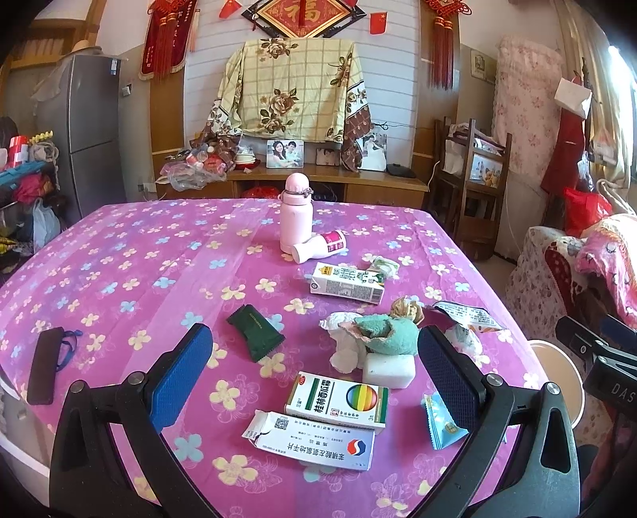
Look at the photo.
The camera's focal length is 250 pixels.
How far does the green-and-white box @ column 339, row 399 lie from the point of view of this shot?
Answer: The camera is 22.4 cm from the green-and-white box @ column 339, row 399.
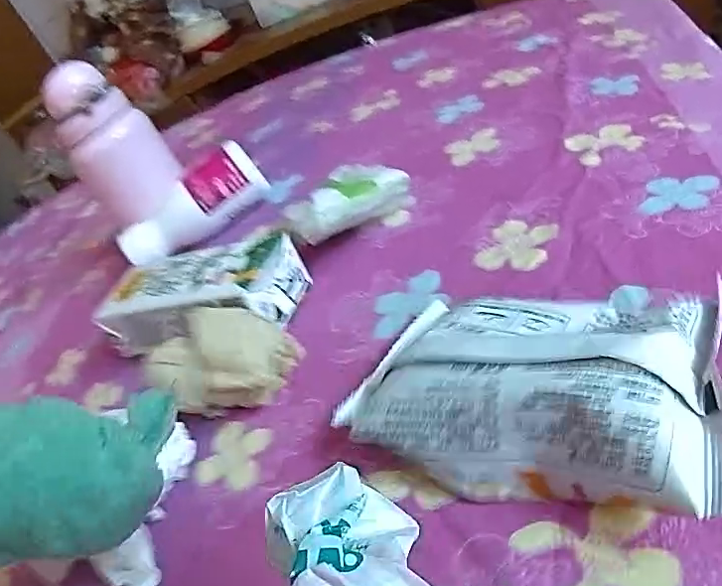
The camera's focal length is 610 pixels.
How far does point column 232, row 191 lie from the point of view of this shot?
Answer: The camera is 41.5 cm from point column 232, row 191.
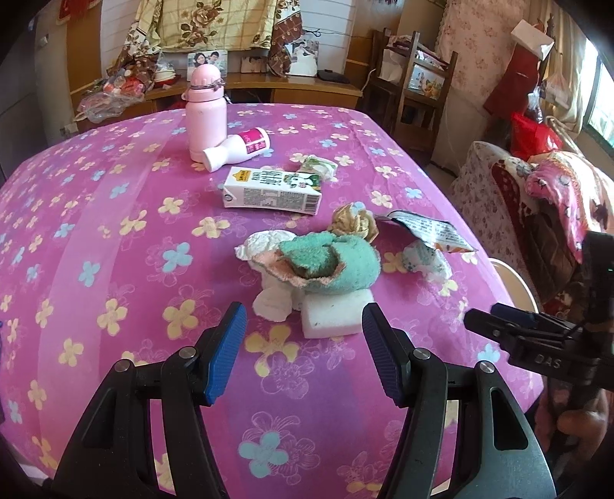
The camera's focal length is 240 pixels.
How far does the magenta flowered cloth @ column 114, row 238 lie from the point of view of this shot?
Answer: The camera is 23.5 cm from the magenta flowered cloth @ column 114, row 238.
